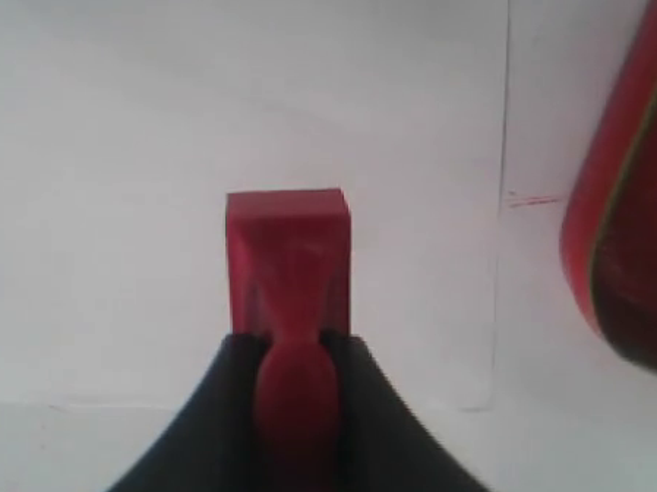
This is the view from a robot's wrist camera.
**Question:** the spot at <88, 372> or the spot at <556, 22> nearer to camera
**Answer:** The spot at <556, 22>

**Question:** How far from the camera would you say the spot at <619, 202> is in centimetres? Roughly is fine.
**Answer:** ~17 centimetres

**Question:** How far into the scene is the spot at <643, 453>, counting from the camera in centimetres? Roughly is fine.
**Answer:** ~20 centimetres

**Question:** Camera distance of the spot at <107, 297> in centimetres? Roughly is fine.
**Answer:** ~19 centimetres

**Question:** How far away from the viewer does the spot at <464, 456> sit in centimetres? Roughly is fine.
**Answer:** ~20 centimetres

